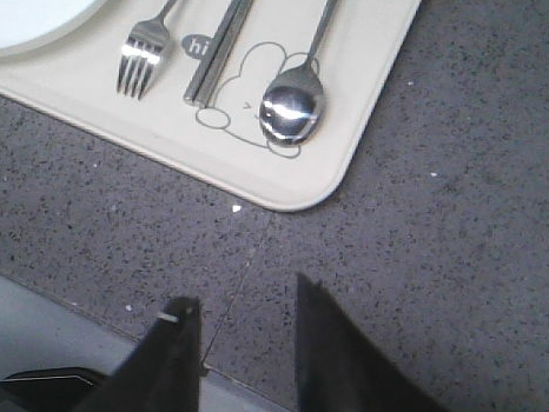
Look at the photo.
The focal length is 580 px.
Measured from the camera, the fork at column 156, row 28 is 348 mm away.
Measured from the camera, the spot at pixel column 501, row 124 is 344 mm away.
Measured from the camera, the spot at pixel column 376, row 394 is 78 mm away.
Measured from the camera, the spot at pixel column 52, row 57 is 356 mm away.
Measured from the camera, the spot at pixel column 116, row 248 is 317 mm away.
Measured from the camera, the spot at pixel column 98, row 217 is 323 mm away.
